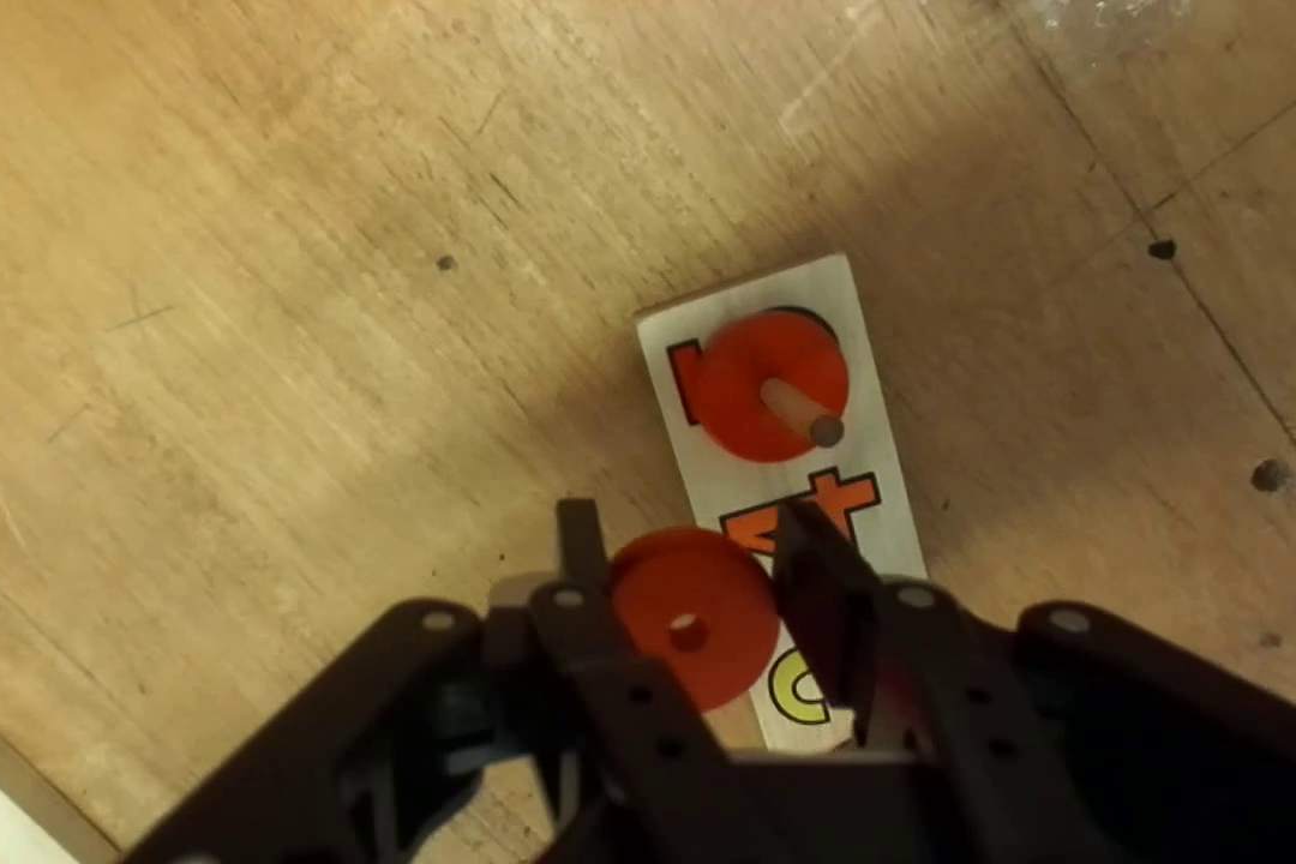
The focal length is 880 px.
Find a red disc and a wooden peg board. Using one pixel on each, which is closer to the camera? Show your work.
Red disc: at (775, 343), depth ≈ 21.2 cm
Wooden peg board: at (845, 475), depth ≈ 23.7 cm
Comparison: 21.2 < 23.7
Answer: red disc
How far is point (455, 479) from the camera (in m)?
0.243
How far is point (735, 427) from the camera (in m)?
0.222
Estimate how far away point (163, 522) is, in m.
0.250
